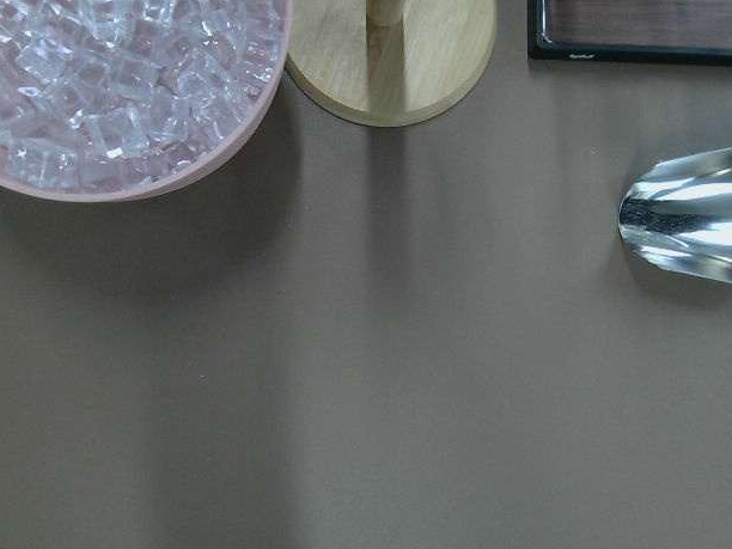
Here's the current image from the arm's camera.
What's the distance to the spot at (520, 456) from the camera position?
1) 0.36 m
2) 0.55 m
1
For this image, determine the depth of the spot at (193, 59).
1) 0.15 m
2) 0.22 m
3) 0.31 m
3
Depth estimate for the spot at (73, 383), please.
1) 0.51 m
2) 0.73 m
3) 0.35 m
3
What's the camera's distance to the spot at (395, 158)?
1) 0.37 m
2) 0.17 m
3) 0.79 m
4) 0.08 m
1
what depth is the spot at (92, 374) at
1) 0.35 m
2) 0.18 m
1
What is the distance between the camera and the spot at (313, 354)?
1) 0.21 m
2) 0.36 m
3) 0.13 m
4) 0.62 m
2
